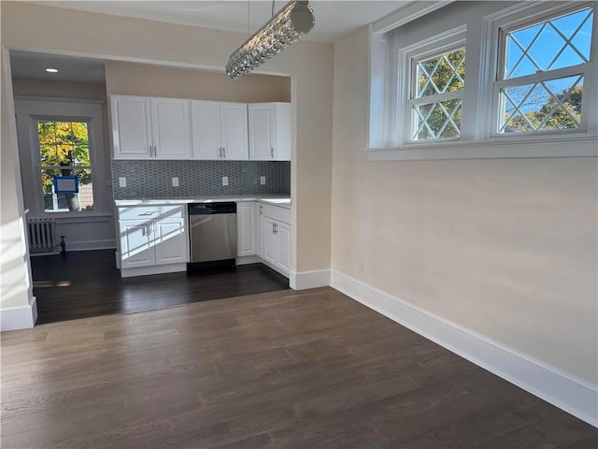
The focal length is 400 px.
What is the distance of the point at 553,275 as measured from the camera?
2.19 metres

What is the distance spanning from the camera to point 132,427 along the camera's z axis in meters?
2.01

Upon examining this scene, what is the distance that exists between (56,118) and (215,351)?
16.7 ft

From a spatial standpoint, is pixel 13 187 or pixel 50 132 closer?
pixel 13 187

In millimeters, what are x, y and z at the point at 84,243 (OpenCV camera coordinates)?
(-3386, 302, 6309)

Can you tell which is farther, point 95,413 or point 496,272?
point 496,272

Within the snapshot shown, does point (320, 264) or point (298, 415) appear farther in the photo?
point (320, 264)

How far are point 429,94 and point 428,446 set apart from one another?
245 cm

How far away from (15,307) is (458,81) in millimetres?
3782

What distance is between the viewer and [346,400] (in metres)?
2.24

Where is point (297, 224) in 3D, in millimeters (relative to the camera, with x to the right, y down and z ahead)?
(-15, -5, 4145)

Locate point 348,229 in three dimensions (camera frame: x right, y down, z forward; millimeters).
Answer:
(500, 51, 3994)

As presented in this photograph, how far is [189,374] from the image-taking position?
2.51m

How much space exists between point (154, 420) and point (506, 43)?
119 inches

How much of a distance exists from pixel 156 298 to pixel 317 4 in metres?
3.00

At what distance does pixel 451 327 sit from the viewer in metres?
2.85

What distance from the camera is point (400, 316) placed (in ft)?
10.9

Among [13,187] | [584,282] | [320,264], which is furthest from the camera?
[320,264]

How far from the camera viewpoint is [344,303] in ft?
12.4

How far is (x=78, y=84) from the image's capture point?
5988mm

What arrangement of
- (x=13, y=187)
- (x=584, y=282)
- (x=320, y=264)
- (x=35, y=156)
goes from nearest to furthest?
(x=584, y=282), (x=13, y=187), (x=320, y=264), (x=35, y=156)

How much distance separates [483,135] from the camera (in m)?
2.65

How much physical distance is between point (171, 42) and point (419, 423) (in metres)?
3.36
